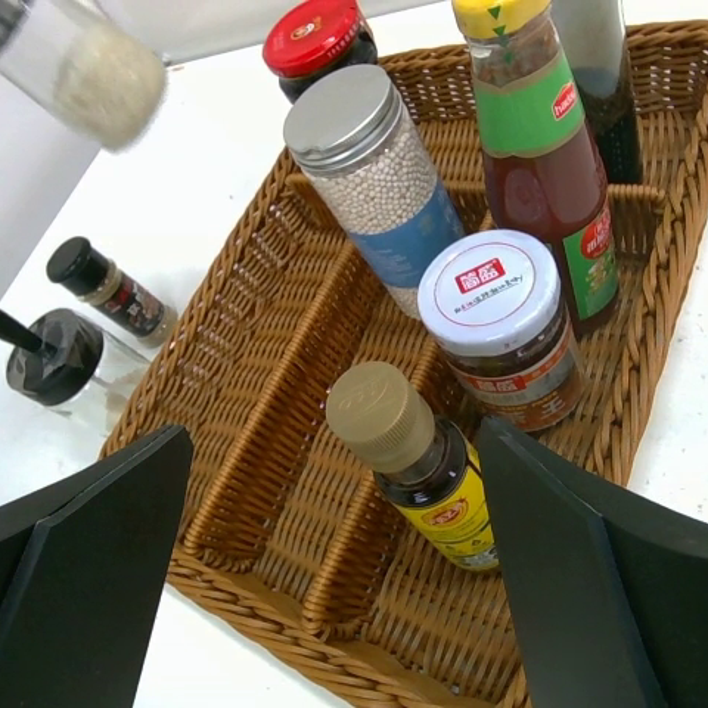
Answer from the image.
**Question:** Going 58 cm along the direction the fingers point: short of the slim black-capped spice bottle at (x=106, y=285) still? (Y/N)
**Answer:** N

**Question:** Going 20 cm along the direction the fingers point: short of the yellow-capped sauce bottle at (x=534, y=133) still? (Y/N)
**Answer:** N

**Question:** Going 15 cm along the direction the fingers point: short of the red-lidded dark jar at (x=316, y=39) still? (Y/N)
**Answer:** Y

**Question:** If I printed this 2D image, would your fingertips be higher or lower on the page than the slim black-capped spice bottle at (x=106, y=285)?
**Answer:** lower

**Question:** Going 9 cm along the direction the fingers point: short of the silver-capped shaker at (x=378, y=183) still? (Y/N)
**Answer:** Y

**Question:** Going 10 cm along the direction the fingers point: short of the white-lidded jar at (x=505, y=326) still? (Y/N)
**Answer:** N

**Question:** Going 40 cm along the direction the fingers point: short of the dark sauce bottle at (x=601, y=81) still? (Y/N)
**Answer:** N

